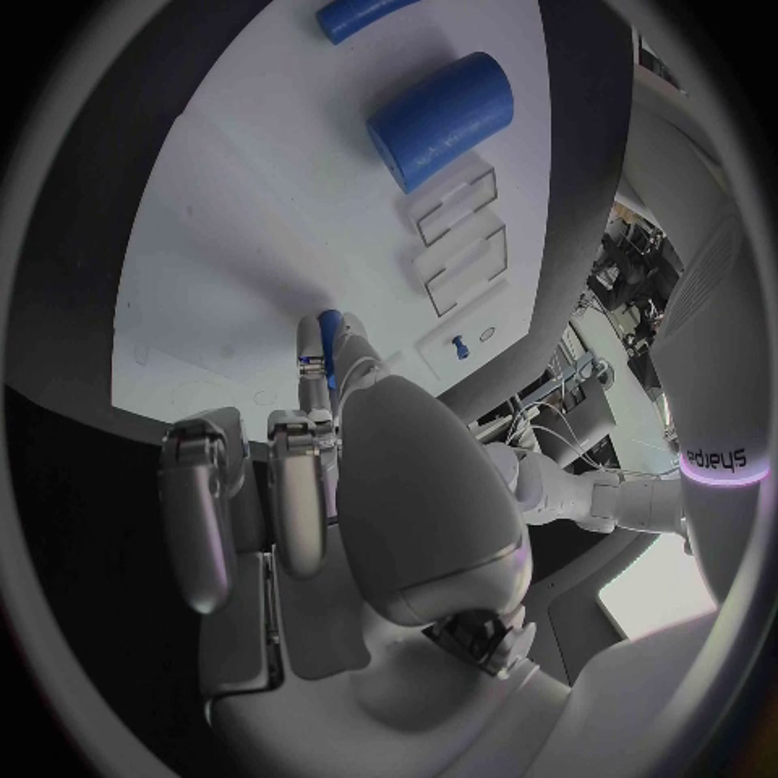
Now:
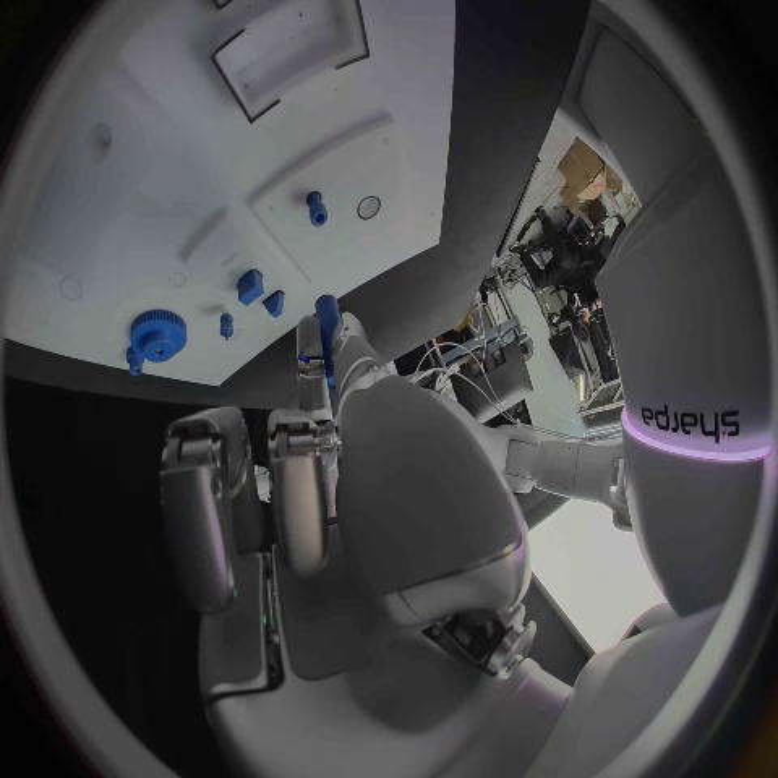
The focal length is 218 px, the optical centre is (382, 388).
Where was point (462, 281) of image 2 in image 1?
[544, 347]
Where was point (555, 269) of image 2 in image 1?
[622, 287]
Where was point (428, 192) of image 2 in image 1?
[523, 306]
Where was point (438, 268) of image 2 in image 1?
[526, 345]
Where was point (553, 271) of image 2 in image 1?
[621, 289]
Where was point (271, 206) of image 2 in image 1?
[429, 344]
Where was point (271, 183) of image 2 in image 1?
[431, 331]
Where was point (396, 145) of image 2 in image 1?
[507, 292]
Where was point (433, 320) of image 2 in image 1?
[518, 379]
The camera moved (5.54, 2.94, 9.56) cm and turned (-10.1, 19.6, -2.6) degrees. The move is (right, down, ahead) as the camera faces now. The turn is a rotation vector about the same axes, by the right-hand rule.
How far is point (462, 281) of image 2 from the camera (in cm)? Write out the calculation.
Same point in image 1: (544, 347)
Lens distortion: too large to triangulate
Depth: about 40.0 cm
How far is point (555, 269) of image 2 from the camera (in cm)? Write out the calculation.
Same point in image 1: (622, 287)
Lens distortion: too large to triangulate
Depth: about 181.6 cm
